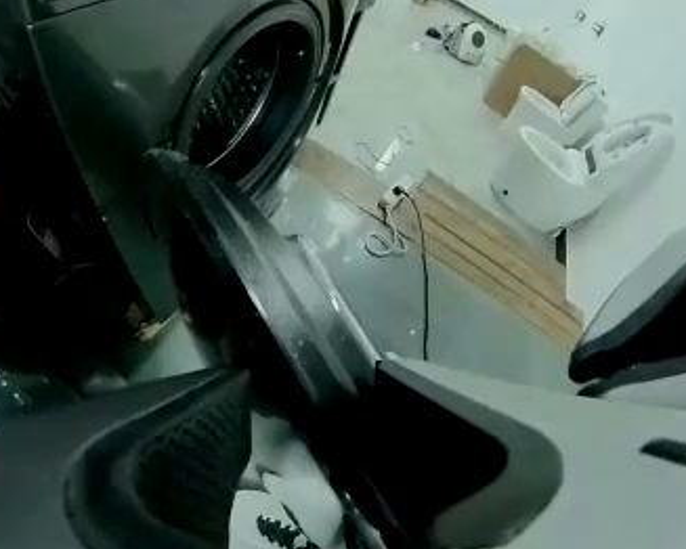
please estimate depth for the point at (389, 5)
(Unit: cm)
~263.8 cm

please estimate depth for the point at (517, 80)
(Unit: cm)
~226.7 cm

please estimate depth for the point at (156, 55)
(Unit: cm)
~20.0 cm

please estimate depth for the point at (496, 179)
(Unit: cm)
~190.1 cm

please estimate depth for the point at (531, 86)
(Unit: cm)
~223.6 cm

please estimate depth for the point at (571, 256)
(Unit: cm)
~167.9 cm

